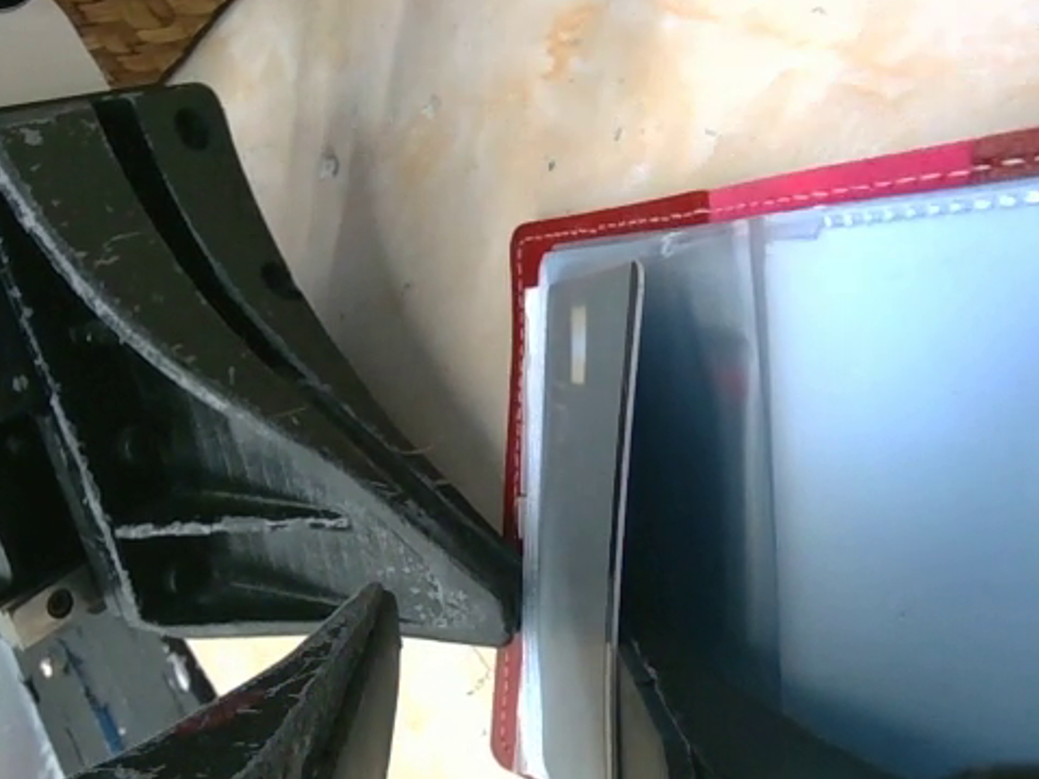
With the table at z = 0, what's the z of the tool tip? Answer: ~2.5cm.
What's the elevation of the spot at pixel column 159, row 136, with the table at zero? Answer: ~5.4cm.
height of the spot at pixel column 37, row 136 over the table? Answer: ~7.6cm.
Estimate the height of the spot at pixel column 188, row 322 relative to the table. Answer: ~5.4cm.
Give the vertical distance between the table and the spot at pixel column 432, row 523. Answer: ~2.3cm.
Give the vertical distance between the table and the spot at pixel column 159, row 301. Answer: ~5.8cm.
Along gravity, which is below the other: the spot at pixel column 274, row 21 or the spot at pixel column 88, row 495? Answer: The spot at pixel column 274, row 21.
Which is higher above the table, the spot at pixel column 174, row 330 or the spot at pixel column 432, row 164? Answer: The spot at pixel column 174, row 330.
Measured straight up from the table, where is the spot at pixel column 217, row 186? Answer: ~4.3cm.
